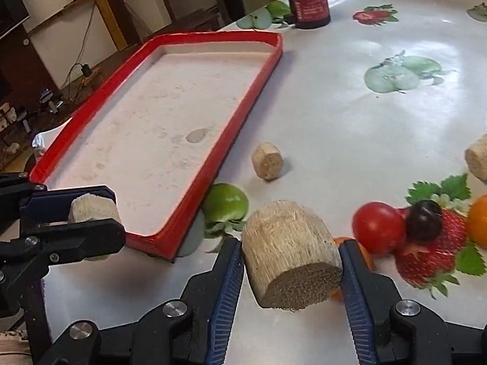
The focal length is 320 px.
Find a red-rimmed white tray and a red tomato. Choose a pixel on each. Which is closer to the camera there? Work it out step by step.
Red-rimmed white tray: pixel (153, 135), depth ≈ 32.1 cm
Red tomato: pixel (377, 223), depth ≈ 18.2 cm
Comparison: 18.2 < 32.1
Closer: red tomato
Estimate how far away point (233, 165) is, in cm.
27.9
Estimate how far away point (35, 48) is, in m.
1.49
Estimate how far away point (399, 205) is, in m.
0.22
